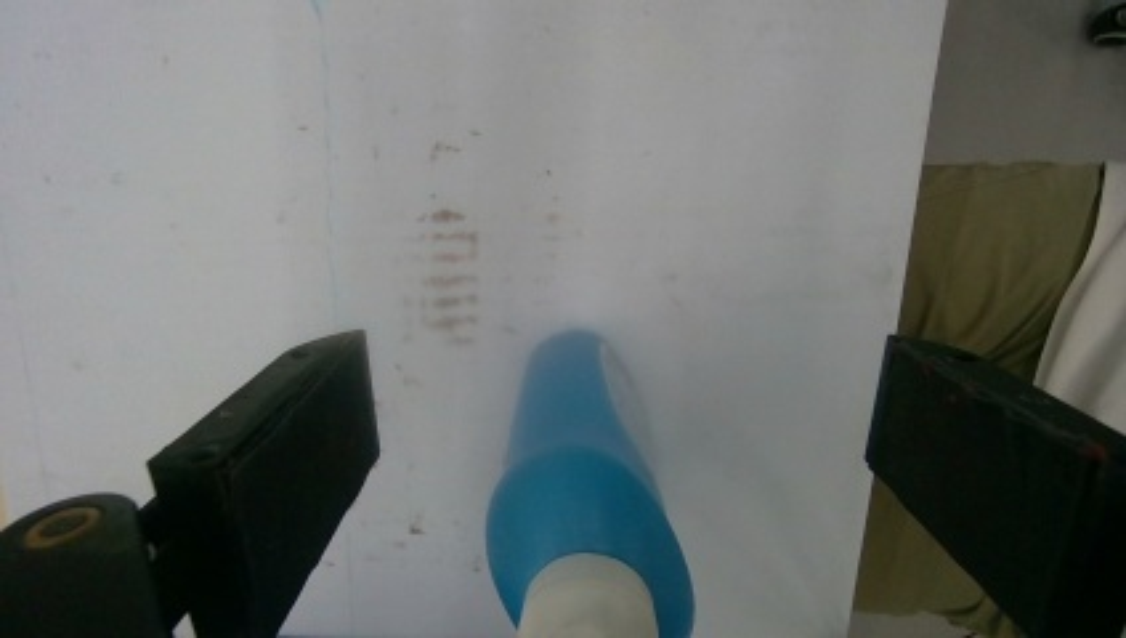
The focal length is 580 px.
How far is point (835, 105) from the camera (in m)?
0.284
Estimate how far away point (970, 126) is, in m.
0.861
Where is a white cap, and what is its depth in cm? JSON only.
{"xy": [588, 602], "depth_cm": 12.5}
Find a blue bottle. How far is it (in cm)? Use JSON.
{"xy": [577, 498], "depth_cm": 14.9}
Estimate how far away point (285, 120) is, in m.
0.291
